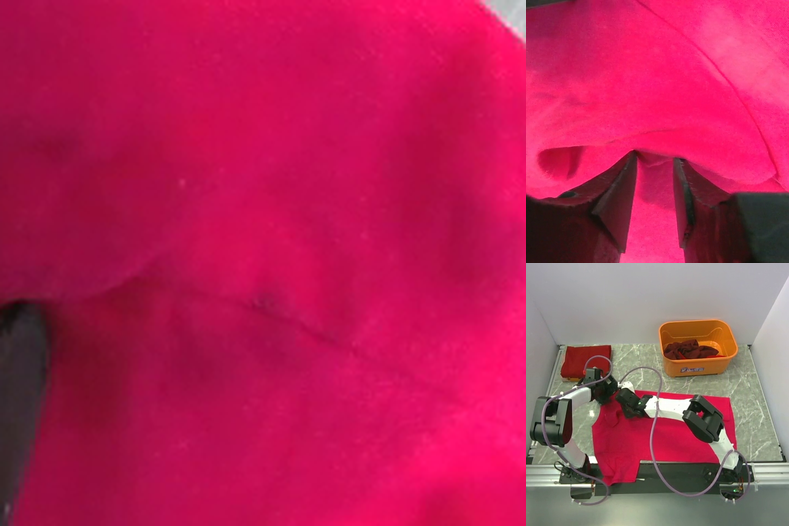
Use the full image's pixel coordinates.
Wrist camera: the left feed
Of the two, point 69,437 and point 39,66, which is closest to the camera? Answer: Between point 69,437 and point 39,66, the lens is nearest to point 39,66.
dist point 69,437 to point 267,364? Answer: The 3D distance between point 69,437 and point 267,364 comes to 3 cm.
Could you estimate how far point 267,364 is from the camera? Answer: In camera coordinates, point 267,364 has a depth of 17 cm.
What's the range from the camera to point 378,231? Answer: Judging by eye, point 378,231 is 17 cm from the camera.
Point 93,296 is how far from the camera? Answer: Point 93,296 has a depth from the camera of 15 cm.
How far from the camera would you say point 337,339 is? Answer: The range from the camera to point 337,339 is 17 cm.
